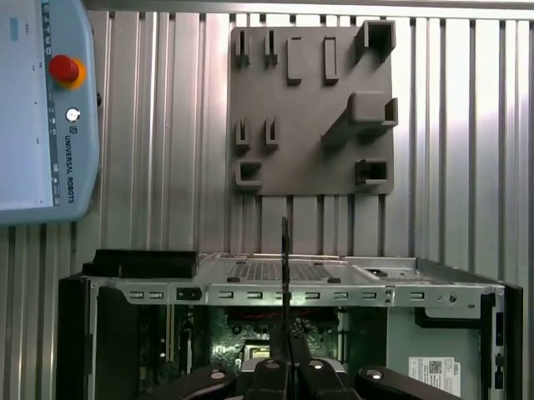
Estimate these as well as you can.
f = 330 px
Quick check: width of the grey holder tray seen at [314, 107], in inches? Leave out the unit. 8.0
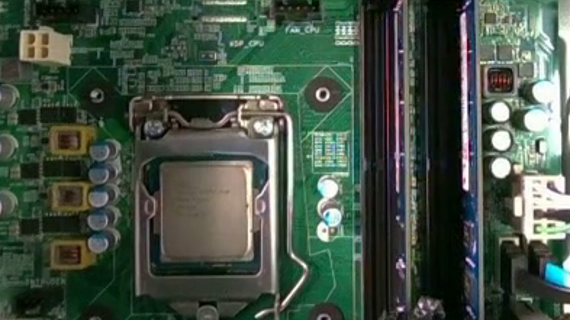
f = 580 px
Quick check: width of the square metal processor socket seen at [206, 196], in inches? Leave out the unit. 1.1
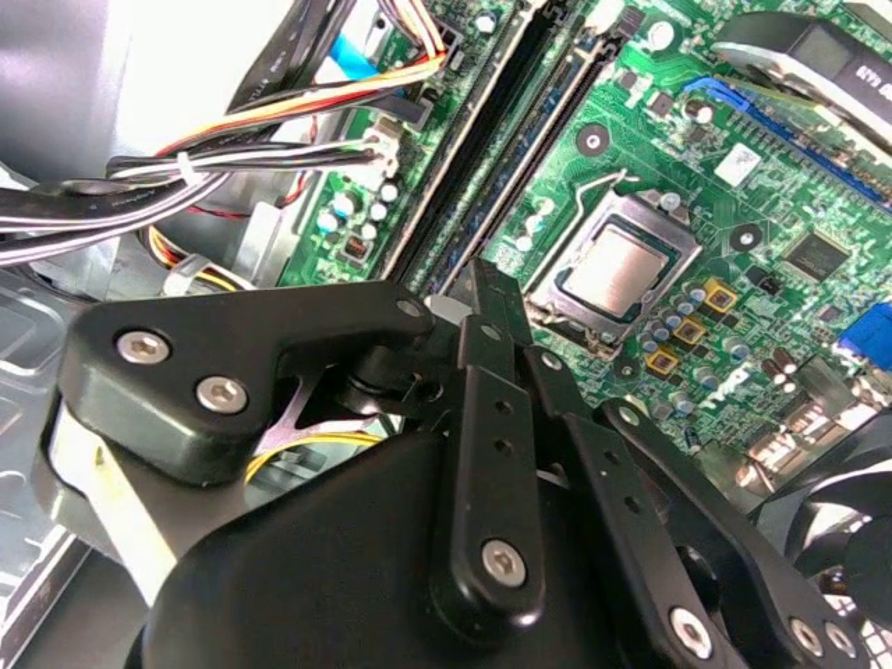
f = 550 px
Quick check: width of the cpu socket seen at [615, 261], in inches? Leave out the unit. 2.6
